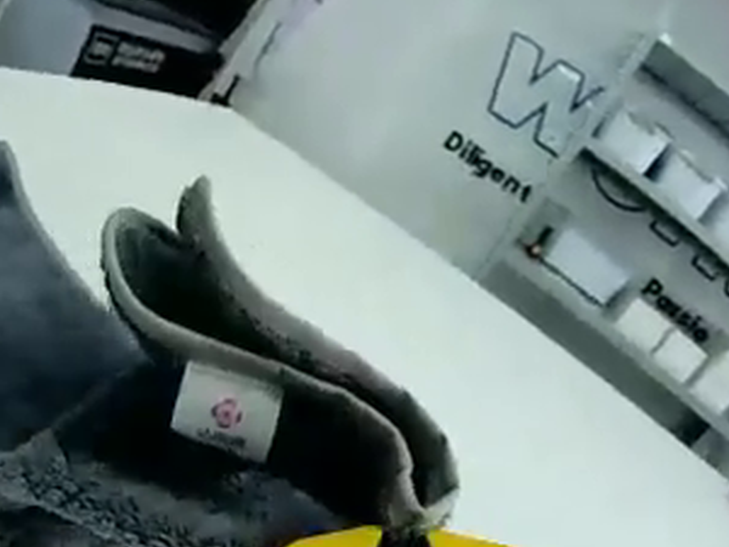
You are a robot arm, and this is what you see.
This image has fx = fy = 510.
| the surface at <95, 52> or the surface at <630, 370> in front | The surface at <95, 52>. |
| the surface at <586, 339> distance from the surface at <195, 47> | 8 feet. |
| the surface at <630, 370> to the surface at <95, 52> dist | 10 feet. |
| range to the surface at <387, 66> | 8 feet. |
